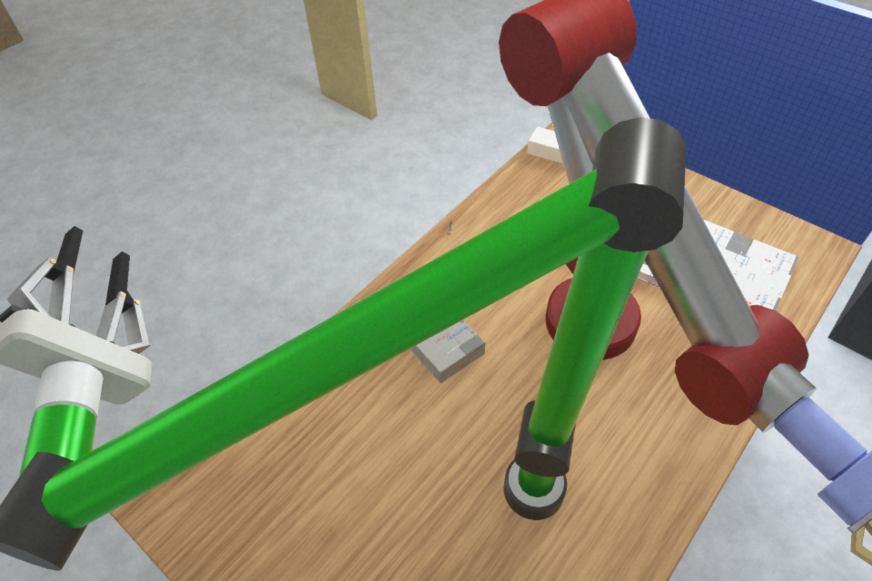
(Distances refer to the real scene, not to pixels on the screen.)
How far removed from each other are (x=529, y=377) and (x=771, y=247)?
0.435 meters

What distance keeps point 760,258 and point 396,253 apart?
1.306 metres

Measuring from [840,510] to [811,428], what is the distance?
8.1 cm

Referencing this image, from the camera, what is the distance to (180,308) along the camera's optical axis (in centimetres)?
200.6

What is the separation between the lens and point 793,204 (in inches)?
50.29

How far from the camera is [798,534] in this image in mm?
1536

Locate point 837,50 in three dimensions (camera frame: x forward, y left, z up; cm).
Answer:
(105.5, -64.9, 38.8)

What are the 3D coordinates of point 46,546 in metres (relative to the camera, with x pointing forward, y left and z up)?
(0.409, 0.244, -0.161)

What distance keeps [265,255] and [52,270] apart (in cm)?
161.5

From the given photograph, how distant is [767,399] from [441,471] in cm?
37.3

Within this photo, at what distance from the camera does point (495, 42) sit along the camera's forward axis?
2884 mm

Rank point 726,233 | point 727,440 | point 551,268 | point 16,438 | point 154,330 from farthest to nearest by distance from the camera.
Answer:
point 154,330 > point 16,438 > point 726,233 > point 727,440 > point 551,268

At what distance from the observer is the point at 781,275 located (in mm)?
948

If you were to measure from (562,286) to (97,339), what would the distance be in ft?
1.985

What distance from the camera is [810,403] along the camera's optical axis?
27.22 inches

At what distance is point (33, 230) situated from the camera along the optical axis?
2234mm

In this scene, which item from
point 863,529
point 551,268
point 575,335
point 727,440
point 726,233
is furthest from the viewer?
point 726,233

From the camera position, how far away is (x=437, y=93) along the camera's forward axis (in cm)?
266.1

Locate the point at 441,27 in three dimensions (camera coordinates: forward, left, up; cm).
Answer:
(297.1, -2.7, 119.6)

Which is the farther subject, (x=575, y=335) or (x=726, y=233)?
(x=726, y=233)

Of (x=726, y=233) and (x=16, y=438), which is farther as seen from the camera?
(x=16, y=438)

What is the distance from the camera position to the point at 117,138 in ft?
8.314
